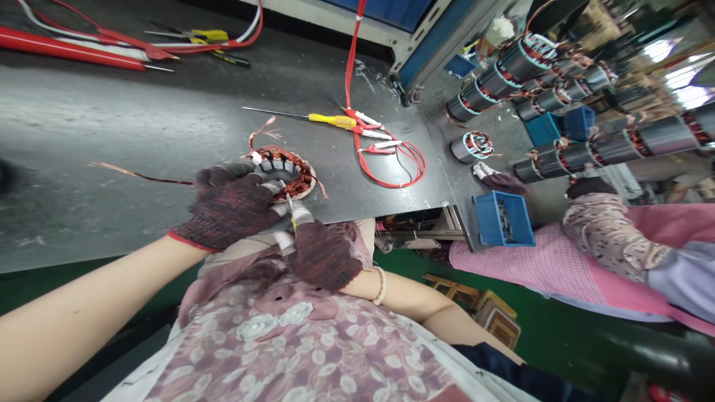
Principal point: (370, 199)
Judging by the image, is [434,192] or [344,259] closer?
[344,259]

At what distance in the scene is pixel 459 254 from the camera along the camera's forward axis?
76.4 cm

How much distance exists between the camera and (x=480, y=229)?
0.503 m

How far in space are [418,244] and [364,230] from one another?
27.5 centimetres

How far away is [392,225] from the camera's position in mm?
901

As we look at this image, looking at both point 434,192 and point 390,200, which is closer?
point 390,200

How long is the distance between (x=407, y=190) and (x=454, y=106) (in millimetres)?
477

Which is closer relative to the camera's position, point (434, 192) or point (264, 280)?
point (264, 280)

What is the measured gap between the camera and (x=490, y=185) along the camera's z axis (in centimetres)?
56.8

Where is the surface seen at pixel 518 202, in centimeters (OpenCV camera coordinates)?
(45.9, 1.1, 54.4)

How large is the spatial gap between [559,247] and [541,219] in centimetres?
21.0

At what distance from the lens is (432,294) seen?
0.929 ft

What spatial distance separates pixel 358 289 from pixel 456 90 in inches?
36.48

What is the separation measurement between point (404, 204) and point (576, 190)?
0.569 metres

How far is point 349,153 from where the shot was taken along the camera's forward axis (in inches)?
15.90

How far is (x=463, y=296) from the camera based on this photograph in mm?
1099

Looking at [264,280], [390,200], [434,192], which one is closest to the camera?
[264,280]

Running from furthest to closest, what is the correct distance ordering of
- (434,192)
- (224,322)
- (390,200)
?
(434,192) > (390,200) > (224,322)

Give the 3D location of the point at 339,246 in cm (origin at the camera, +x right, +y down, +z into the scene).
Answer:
(-4.4, 8.5, 23.9)

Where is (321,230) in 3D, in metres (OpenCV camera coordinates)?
(-0.068, 0.056, 0.242)

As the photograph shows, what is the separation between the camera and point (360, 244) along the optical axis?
20.56 inches

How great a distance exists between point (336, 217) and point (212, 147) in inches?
10.68

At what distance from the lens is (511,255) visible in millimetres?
580
